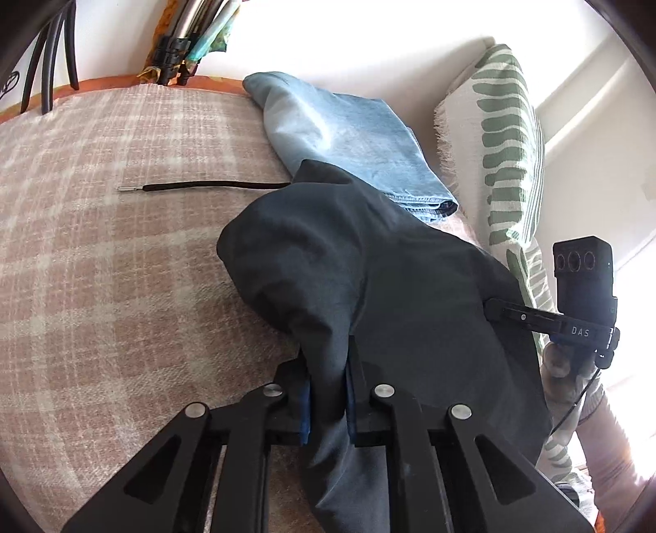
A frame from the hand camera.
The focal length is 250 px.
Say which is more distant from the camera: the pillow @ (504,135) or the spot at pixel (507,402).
the pillow @ (504,135)
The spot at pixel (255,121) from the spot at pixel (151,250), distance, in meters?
about 0.203 m
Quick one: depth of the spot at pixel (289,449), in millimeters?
about 107 mm
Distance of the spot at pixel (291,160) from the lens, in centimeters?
about 20.6 cm
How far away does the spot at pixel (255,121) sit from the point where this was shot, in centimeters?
about 24.1 cm
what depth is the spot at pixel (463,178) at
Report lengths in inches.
about 17.8 in
